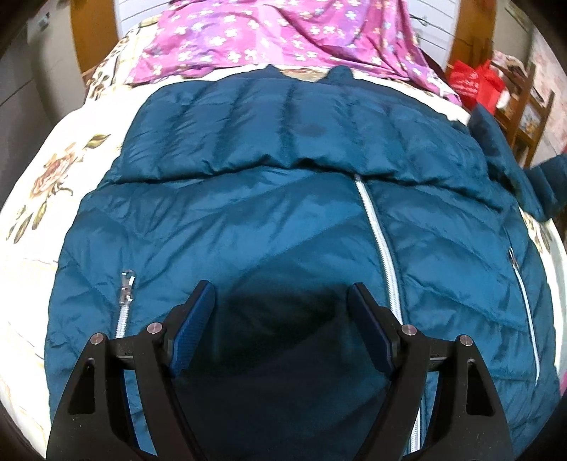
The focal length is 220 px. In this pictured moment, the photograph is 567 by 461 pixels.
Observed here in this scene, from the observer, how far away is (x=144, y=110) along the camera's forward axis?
197 millimetres

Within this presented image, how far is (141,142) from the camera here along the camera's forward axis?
17.5 cm

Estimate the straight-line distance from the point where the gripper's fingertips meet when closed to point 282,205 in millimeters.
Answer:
55

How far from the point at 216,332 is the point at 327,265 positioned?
7.2 cm

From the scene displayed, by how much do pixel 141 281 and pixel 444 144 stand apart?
30.3cm

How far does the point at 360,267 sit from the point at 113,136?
41.1 cm

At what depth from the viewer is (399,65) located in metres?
0.61

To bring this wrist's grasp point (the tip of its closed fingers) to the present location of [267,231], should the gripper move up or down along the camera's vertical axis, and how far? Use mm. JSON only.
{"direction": "up", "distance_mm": 35}

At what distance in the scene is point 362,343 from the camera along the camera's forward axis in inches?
3.88

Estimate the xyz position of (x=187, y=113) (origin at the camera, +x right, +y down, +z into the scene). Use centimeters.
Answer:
(-10.7, -13.4, 20.4)

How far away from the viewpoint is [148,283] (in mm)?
114

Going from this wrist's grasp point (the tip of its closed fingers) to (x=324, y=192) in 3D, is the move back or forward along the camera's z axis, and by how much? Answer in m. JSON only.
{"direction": "forward", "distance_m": 0.028}

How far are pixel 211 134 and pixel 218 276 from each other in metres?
0.14

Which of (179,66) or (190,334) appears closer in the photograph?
(190,334)

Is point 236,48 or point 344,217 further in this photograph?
point 236,48

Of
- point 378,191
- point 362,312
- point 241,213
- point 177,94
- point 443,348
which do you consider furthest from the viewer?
point 177,94

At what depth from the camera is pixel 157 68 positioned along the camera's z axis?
1.412ft

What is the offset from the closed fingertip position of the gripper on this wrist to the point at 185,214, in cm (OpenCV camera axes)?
(-6.7, -4.7, 1.1)

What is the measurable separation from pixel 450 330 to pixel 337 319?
0.08 meters

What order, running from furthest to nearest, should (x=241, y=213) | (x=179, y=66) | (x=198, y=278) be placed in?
(x=179, y=66)
(x=241, y=213)
(x=198, y=278)

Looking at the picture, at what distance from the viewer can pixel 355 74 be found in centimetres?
47.2

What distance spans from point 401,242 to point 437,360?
92mm

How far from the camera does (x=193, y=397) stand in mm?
80

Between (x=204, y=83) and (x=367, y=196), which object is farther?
(x=204, y=83)

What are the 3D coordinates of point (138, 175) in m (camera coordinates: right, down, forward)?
(-0.132, -0.052, 0.165)

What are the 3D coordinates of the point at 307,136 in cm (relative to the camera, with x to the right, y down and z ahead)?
(2.1, -7.8, 16.6)

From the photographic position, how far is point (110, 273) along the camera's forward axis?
114 millimetres
